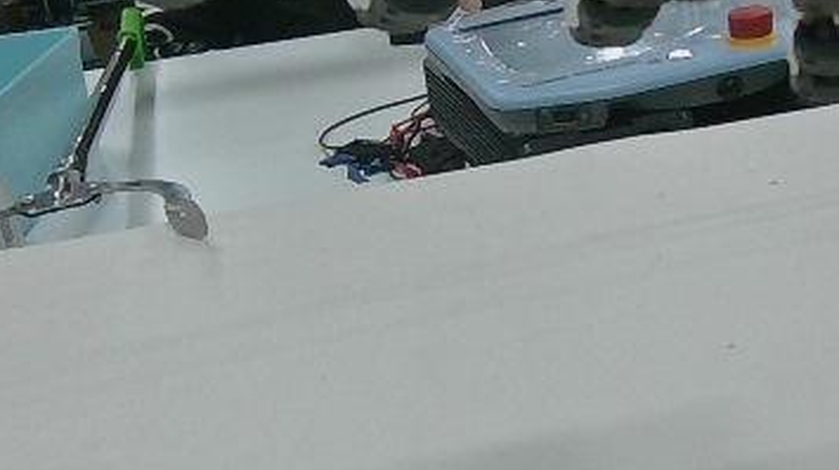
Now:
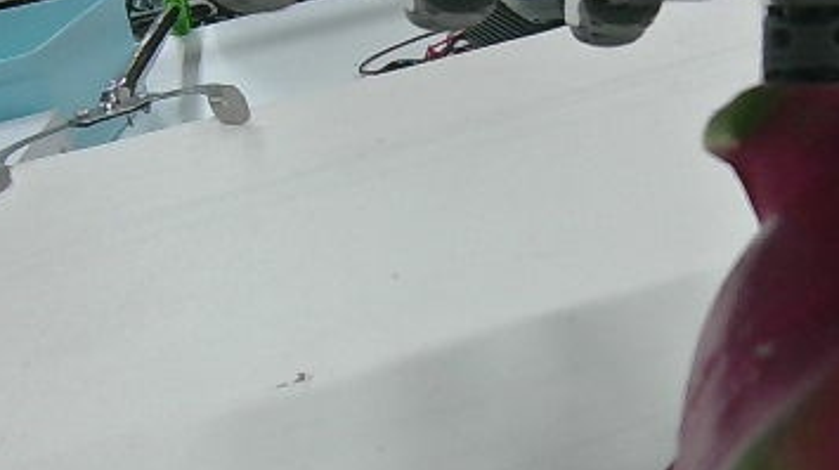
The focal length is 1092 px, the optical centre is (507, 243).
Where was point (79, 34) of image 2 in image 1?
[27, 89]
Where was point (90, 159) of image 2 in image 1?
[33, 263]
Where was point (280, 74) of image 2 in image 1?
[236, 133]
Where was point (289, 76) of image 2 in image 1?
[246, 136]
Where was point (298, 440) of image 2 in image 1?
out of view
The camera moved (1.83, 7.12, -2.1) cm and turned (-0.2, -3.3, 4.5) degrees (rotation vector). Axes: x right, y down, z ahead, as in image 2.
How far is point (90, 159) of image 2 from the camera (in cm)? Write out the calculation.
In image 1: (33, 263)
Lens distortion: small
Corrected for the turn = (33, 263) rotated by (0.2, 3.3, -4.5) degrees = (109, 293)
Parallax in y = 293 − 159 = 134 px
Pixels from centre = 293 − 243 = 50 px
Depth = (focal length × move down − pixels from centre × move ahead) ÷ parallax = (1092 × 7.12 − 50 × (-2.1)) ÷ 134 = (7775.04 − (-105)) ÷ 134 = 7880.04 ÷ 134 = 58.8 cm
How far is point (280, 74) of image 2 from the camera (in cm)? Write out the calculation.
In image 1: (236, 133)
Lens distortion: small
Corrected for the turn = (236, 133) rotated by (0.2, 3.3, -4.5) degrees = (294, 149)
Parallax in y = 149 − 74 = 75 px
Pixels from centre = 149 − 243 = -94 px
Depth = (focal length × move down − pixels from centre × move ahead) ÷ parallax = (1092 × 7.12 − (-94) × (-2.1)) ÷ 75 = (7775.04 − 197.4) ÷ 75 = 7577.64 ÷ 75 = 101.0 cm
